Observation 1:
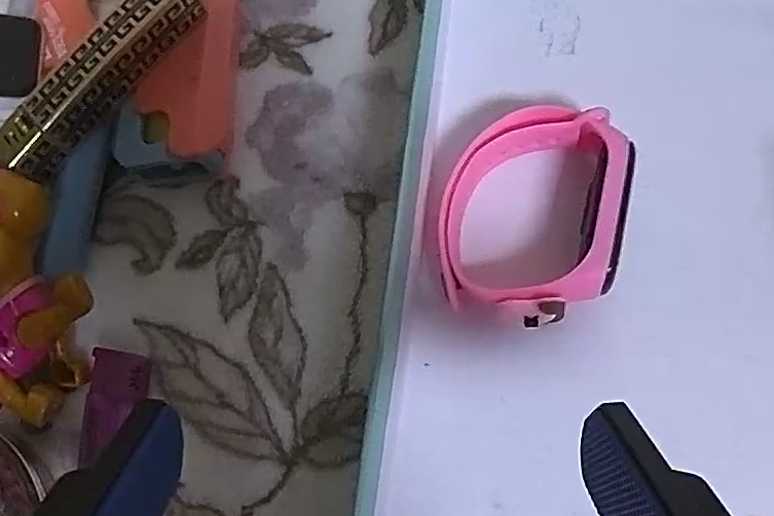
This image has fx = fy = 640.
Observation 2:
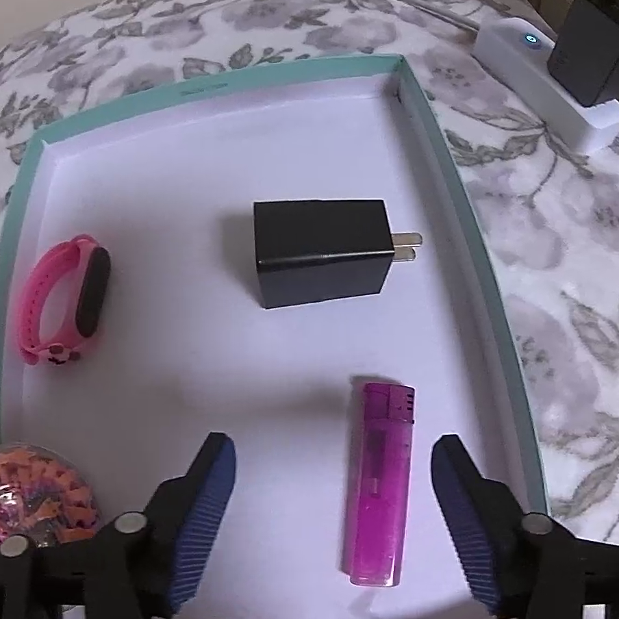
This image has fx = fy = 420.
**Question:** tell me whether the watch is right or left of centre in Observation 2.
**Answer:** Left.

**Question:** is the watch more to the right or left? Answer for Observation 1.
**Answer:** Right.

